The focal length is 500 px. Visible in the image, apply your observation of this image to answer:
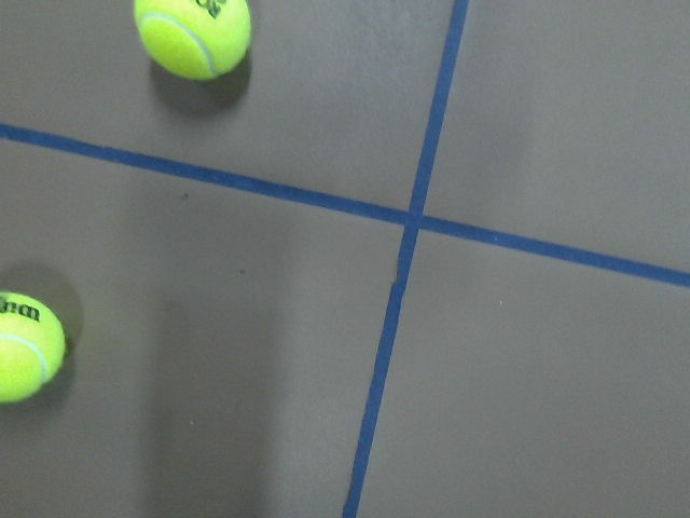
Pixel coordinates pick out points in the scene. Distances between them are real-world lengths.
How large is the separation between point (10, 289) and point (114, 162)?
0.116m

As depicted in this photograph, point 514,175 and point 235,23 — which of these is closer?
point 235,23

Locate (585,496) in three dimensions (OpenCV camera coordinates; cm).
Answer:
(17.2, 17.2, 35.6)

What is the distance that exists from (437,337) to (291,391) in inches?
4.31

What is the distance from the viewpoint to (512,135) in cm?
34.7

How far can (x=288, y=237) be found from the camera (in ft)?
1.143

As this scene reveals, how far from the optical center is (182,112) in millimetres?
345

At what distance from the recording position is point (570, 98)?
34.6cm

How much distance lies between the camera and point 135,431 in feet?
1.156

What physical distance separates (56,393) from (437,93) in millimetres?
340

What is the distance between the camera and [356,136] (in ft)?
1.136

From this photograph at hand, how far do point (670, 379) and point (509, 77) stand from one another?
24.2 centimetres

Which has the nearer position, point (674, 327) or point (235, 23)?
point (235, 23)

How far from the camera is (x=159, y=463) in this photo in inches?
13.91

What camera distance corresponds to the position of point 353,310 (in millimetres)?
350

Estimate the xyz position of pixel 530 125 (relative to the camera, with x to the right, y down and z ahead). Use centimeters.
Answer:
(12.8, -9.2, 34.7)

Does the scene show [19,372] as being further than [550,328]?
No

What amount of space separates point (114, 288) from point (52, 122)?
0.123m

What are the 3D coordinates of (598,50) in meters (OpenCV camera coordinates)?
(0.175, -0.144, 0.345)

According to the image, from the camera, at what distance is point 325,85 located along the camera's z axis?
1.131ft

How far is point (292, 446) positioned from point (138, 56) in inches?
11.49
